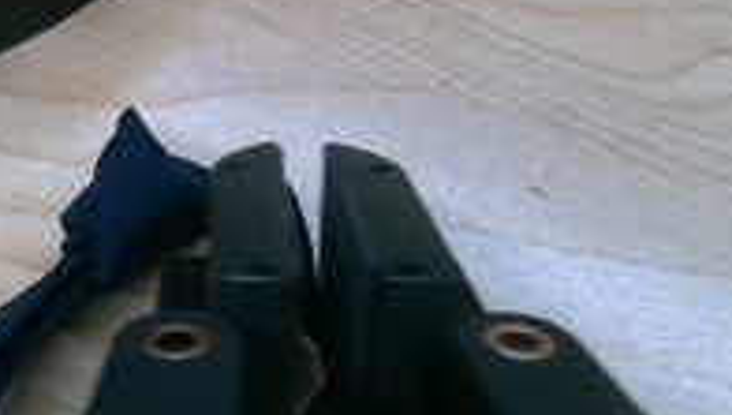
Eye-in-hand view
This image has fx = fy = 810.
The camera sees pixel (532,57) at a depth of 138 mm.
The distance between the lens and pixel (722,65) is 138 mm.
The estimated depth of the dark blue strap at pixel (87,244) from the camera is 95 mm.
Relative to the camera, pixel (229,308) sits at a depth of 76 mm.
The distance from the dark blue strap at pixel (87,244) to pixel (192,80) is 47 mm.
